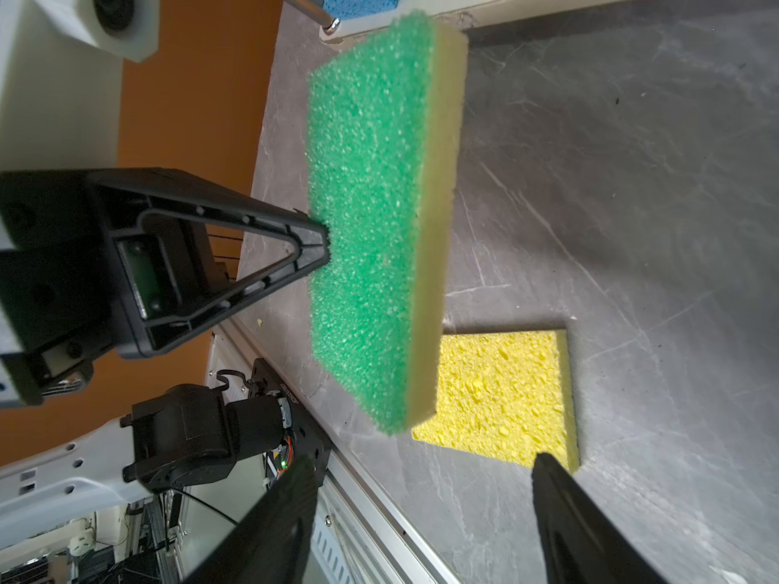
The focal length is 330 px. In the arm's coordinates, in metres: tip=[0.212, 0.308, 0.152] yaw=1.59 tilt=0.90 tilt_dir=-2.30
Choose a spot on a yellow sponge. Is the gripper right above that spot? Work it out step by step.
Yellow sponge: pixel (504, 416)
Going straight down, the gripper lands at: (572, 392)
Gap right in the image: about -0.040 m
Gap up in the image: about -0.019 m
Image right, in the arm's axes = (cos(yaw), sin(yaw)) = (cos(1.59), sin(1.59)) = (-0.019, 1.000)
Image up, in the arm's axes = (-sin(yaw), cos(yaw)) = (-1.000, -0.019)
Move = gap right * image right + gap up * image up = -0.040 * (-0.019, 1.000) + (-0.019) * (-1.000, -0.019) = (0.020, -0.040) m
Target = tip + move = (0.212, 0.308) + (0.020, -0.040) = (0.232, 0.268) m
Distance to move = sqrt(0.020^2 + (-0.040)^2) = 0.045 m
Lined up (within 0.02 m)? 0.045 >= 0.02, so no
